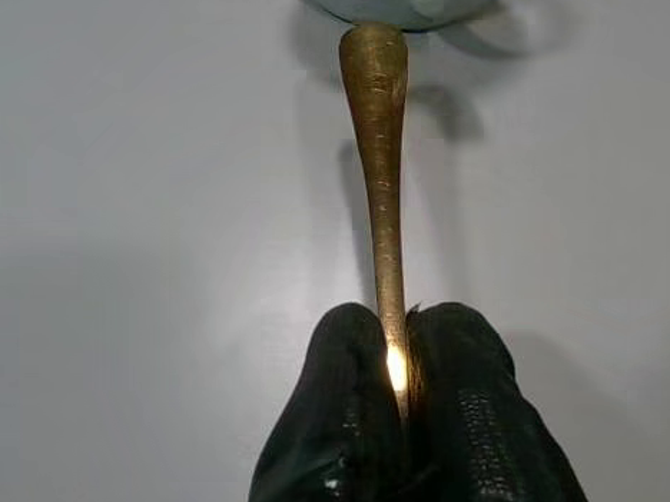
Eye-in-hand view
**Question:** What is the distance between the camera and the thin golden utensil @ <380, 175>? (in centimetres) A rough figure will do. Don't use digits.
**Answer:** Twelve centimetres

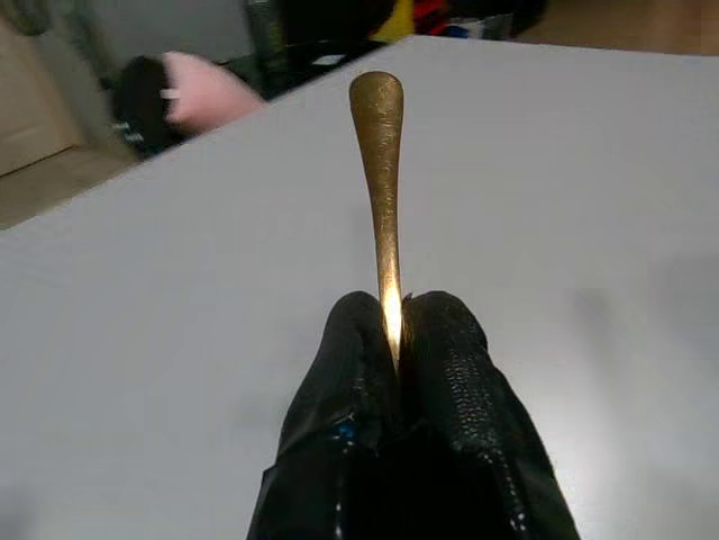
**Question:** What is the distance between the camera and the gold utensil handle @ <379, 169>? (in centimetres) A rough figure will do. Don't use digits.
**Answer:** Eleven centimetres

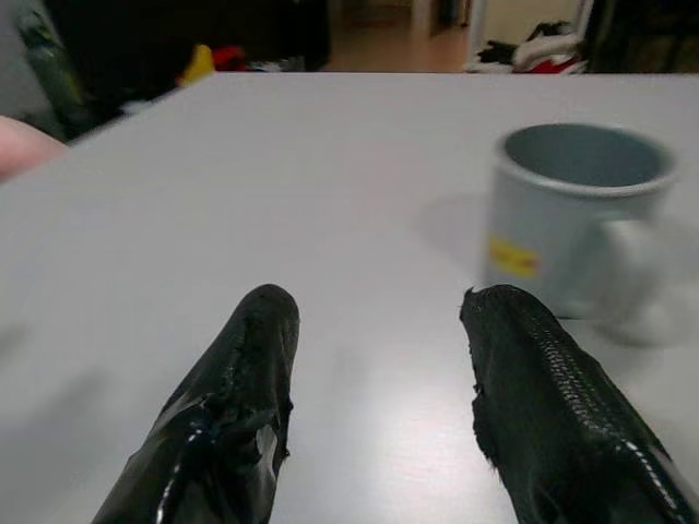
**Question:** What is the distance between the camera and the point at <616, 154>? (in centimetres) A rough figure will do. Don't use digits.
**Answer:** Twenty-three centimetres

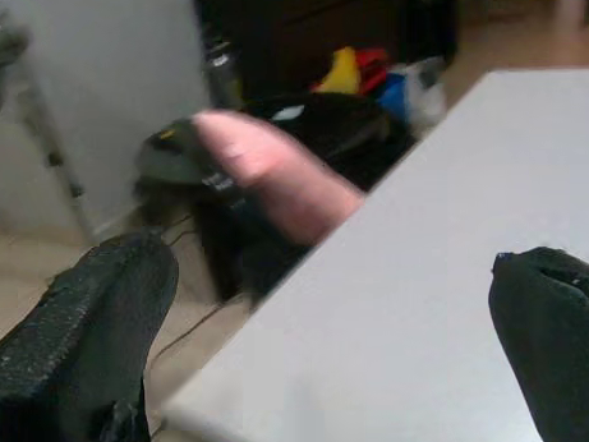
**Question:** What is the distance between the camera and the pink cushion @ <277, 175>? (in centimetres) A rough figure will do. Don't use digits.
**Answer:** Eighty-one centimetres

